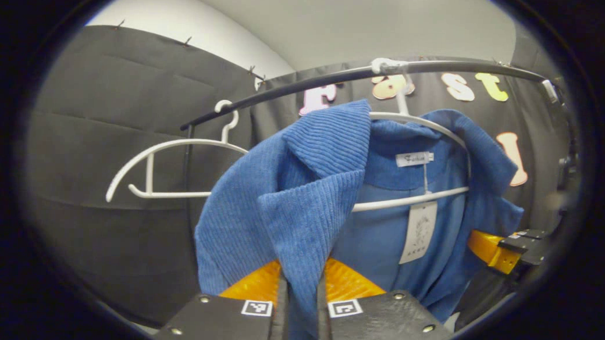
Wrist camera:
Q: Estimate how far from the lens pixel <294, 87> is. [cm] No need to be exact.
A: 25 cm
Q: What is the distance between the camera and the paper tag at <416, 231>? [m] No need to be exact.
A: 0.18 m
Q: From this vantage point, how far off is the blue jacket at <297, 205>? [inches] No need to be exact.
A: 4 in
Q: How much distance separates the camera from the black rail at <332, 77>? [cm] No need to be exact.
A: 22 cm
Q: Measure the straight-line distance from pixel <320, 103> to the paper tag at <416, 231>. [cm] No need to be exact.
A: 98 cm
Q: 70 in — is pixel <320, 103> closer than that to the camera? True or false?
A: true
